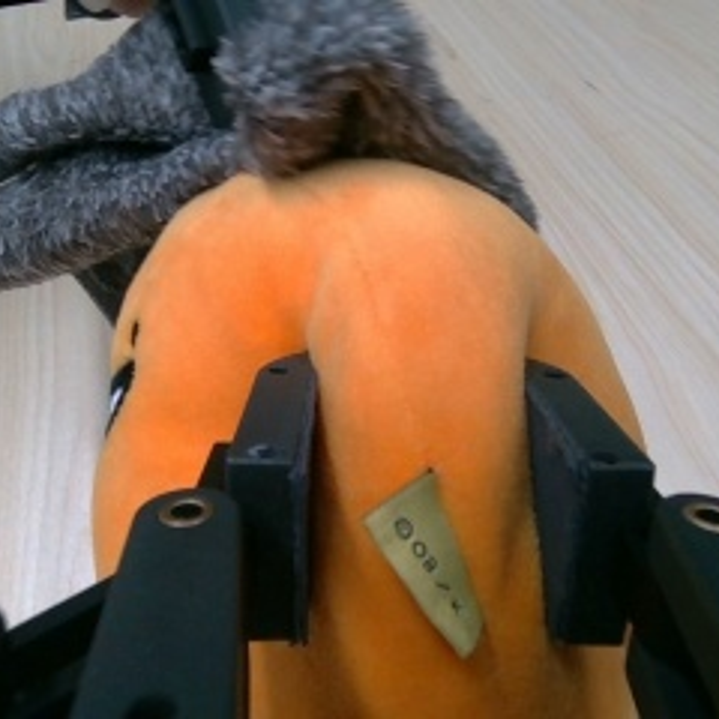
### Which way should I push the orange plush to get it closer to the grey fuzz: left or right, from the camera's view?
left

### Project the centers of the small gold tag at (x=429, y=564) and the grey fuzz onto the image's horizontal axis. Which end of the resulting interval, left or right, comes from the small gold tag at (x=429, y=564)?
right

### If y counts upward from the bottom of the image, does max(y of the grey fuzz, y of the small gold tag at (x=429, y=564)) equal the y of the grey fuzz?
yes

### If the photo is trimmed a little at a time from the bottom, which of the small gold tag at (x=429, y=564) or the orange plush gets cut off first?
the small gold tag

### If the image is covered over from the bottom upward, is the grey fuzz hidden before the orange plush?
no

